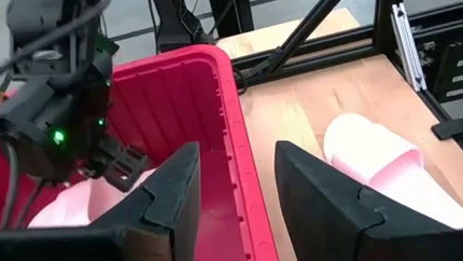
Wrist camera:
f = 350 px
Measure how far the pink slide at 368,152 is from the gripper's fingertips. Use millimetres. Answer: Distance is 415 mm.
